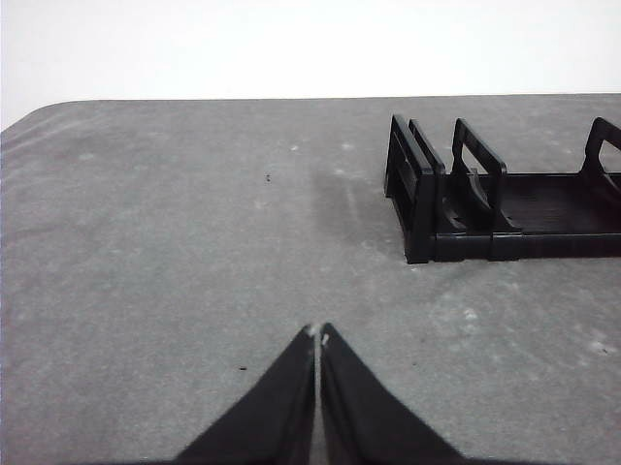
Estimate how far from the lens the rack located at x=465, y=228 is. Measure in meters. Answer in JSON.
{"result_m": 0.341}
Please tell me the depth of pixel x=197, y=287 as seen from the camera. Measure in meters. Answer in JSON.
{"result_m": 0.316}
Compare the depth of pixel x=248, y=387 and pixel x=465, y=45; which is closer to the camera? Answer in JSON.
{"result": "pixel x=248, y=387"}
